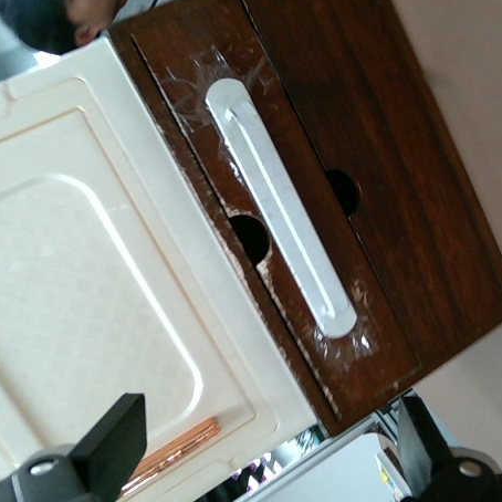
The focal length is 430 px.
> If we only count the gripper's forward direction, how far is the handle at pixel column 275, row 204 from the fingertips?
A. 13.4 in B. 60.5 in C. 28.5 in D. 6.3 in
D
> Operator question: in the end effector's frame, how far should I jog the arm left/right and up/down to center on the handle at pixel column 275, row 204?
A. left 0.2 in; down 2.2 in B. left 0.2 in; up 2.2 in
B
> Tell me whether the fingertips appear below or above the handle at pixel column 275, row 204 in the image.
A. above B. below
B
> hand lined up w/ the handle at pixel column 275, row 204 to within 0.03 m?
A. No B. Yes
A
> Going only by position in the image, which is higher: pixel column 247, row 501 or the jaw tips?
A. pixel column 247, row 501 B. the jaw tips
B
